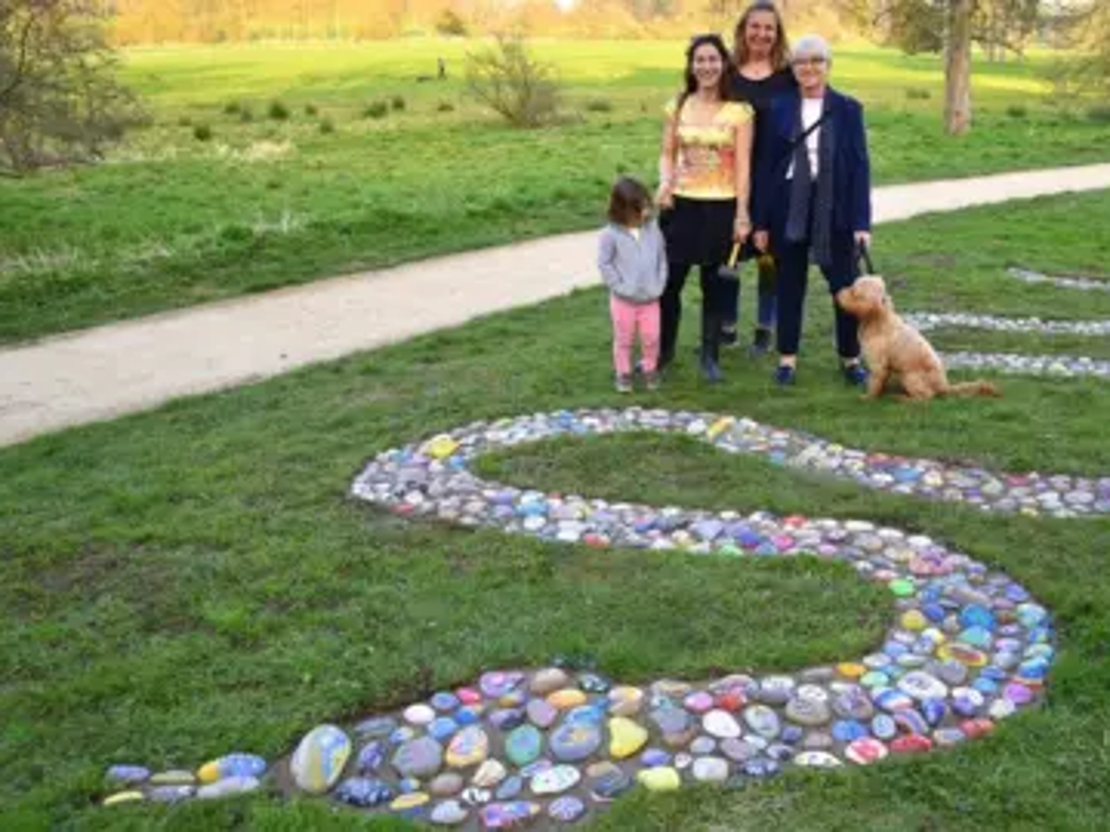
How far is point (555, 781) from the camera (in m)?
3.859
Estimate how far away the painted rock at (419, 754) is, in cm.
397.9
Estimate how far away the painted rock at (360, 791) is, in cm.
383.3
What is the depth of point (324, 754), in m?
3.928
